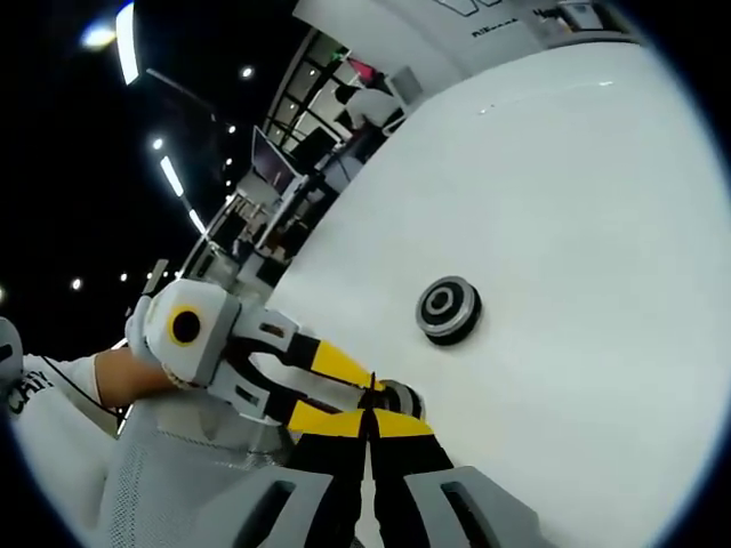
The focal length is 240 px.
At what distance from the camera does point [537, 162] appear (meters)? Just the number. 0.165
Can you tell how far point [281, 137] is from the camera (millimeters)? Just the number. 3968
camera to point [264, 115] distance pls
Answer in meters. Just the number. 3.300
